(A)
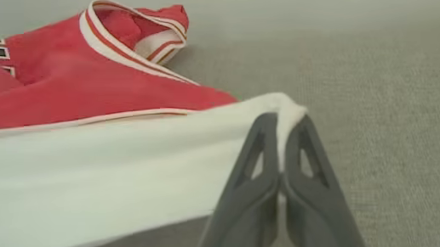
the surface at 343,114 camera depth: 27.2 cm.
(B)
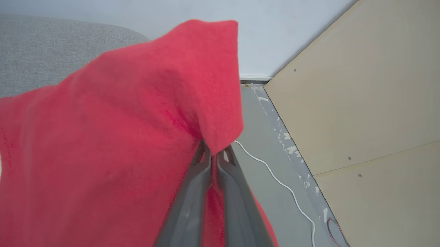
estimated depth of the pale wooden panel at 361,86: 57.5 cm.
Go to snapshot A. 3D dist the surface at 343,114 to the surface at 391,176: 5.9 cm.
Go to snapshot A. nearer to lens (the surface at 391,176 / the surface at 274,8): The surface at 391,176.
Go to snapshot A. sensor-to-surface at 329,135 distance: 26.0 cm.
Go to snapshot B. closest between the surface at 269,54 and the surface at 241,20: The surface at 241,20.
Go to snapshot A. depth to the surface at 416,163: 23.3 cm.
